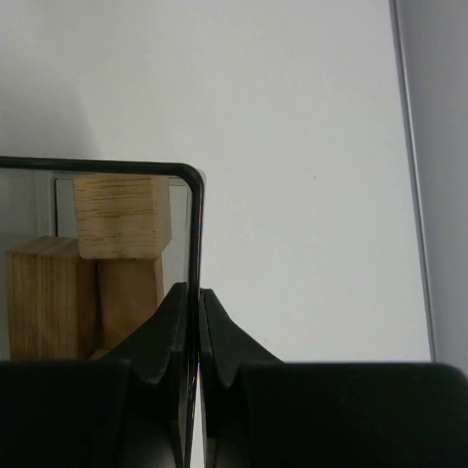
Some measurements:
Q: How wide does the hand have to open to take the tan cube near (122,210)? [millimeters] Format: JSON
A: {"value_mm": 29}
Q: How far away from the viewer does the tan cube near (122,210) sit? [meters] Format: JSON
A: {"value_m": 0.12}
